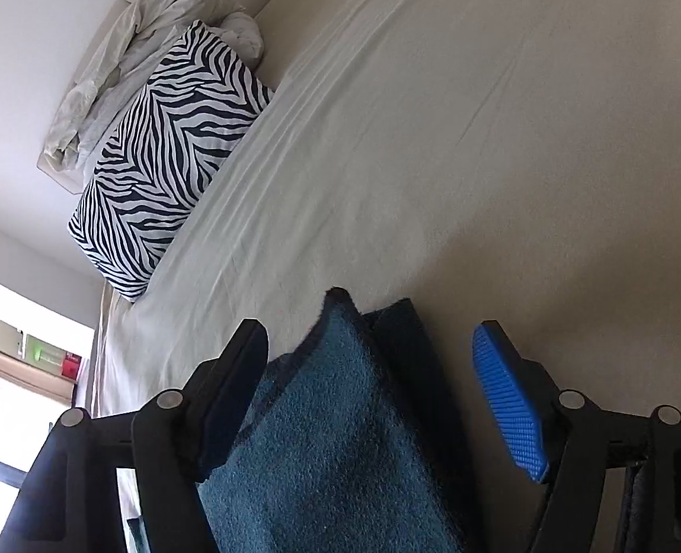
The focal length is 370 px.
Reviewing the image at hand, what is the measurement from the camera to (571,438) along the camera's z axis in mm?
61

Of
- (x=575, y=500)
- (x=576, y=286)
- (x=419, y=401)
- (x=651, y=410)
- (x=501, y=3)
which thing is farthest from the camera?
(x=501, y=3)

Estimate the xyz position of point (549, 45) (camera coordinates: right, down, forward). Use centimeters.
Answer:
(11.6, -12.5, 15.0)

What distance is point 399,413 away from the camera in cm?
14.3

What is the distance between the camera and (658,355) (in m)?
0.086

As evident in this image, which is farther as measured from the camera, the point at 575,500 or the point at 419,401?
the point at 419,401

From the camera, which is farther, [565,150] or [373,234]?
[373,234]

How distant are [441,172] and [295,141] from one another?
20.5 cm

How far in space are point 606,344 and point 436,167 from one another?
130 millimetres

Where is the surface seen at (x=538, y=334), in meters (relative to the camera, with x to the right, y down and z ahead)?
(0.074, 0.024, 0.124)

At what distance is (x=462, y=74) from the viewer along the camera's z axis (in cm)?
19.6

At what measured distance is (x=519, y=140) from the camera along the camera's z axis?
0.509 ft

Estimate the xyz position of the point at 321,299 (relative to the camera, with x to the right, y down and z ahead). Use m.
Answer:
(-0.012, 0.015, 0.229)

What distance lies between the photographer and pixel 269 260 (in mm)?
299

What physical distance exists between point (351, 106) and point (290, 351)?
201mm

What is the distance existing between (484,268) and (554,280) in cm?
3.4

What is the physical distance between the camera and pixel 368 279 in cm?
20.4

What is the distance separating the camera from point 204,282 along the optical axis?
41.0 centimetres

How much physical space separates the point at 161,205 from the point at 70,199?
64.55 inches

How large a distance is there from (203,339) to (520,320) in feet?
1.007

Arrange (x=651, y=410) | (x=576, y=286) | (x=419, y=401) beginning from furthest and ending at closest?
(x=419, y=401)
(x=576, y=286)
(x=651, y=410)

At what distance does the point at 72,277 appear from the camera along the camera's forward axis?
1.962m

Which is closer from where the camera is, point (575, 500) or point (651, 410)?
point (575, 500)
